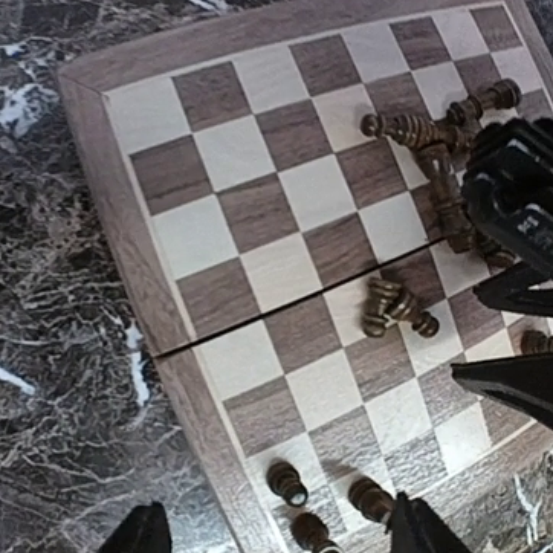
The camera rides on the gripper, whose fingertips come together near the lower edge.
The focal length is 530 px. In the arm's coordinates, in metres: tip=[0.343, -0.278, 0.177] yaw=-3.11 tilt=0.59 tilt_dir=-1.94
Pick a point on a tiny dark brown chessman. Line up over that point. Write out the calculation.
Tiny dark brown chessman: at (286, 485)
Where the gripper would land: (200, 409)
Offset right in the image ≈ 0.036 m
Offset up in the image ≈ -0.036 m
Image right, in the arm's axes = (cos(yaw), sin(yaw)) = (cos(-3.11), sin(-3.11)) = (-1.000, -0.032)
Image up, in the arm's axes = (-sin(yaw), cos(yaw)) = (0.032, -1.000)
Move = offset right × image right + offset up × image up = 0.036 × (-1.000, -0.032) + (-0.036) × (0.032, -1.000) = (-0.037, 0.035) m
New position = tip + move = (0.343, -0.278) + (-0.037, 0.035) = (0.306, -0.243) m
Length of the move = √((-0.037)² + 0.035²) = 0.051 m
Lined up already (within 0.02 m)? 0.051 ≥ 0.02, so no
